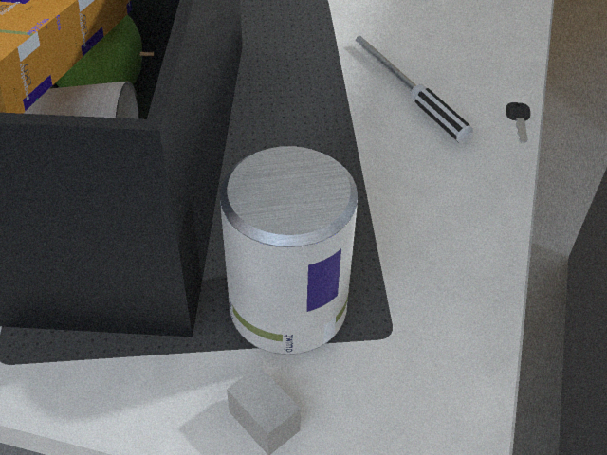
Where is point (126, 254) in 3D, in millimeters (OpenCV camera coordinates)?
(-96, 15, 432)

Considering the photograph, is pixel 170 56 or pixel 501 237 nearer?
pixel 170 56

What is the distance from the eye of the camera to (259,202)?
41.6 centimetres

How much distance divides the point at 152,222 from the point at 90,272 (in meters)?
0.061

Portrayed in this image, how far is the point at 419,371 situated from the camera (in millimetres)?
477

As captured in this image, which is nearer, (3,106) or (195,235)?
(3,106)

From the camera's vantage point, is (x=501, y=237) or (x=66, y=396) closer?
(x=66, y=396)

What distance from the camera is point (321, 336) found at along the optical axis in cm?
47.4

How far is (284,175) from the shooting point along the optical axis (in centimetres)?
42.9

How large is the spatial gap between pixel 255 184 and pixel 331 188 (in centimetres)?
4.1

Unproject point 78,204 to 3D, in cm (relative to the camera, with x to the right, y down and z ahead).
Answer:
(-11.5, -1.2, 40.3)

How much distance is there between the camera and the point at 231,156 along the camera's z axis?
1.957 feet

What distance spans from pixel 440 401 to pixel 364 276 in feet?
0.328

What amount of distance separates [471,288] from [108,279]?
0.761ft

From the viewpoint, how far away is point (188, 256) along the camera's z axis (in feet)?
1.504

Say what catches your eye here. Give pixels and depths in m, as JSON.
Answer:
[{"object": "key", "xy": [520, 117], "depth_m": 0.628}, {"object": "can", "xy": [288, 246], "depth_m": 0.402}]

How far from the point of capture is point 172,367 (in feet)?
1.561

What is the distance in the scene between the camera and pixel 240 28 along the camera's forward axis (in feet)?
2.182
